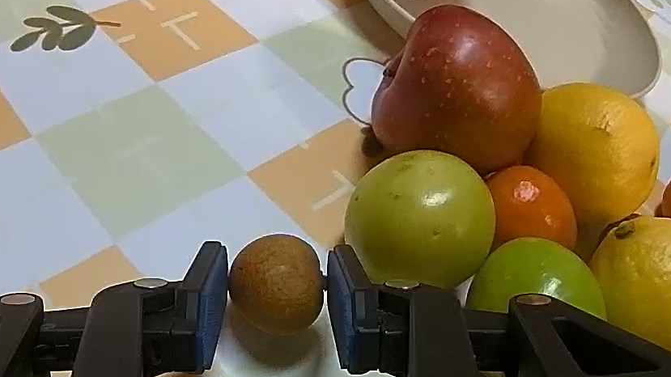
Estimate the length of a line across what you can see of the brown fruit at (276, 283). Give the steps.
True size ≈ 2.6 cm
Endpoints: (276, 235), (276, 334)
Size in the image = 334 - 235 = 99 px
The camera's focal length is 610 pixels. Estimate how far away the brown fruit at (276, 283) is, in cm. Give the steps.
Distance = focal length × true size / size in the image = 610 × 2.6 / 99 = 16.0 cm
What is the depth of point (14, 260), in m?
0.175
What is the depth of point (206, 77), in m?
0.250
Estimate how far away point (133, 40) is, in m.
0.257
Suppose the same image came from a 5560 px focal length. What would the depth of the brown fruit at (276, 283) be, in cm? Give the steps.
Distance = focal length × true size / size in the image = 5560 × 2.6 / 99 = 146.0 cm
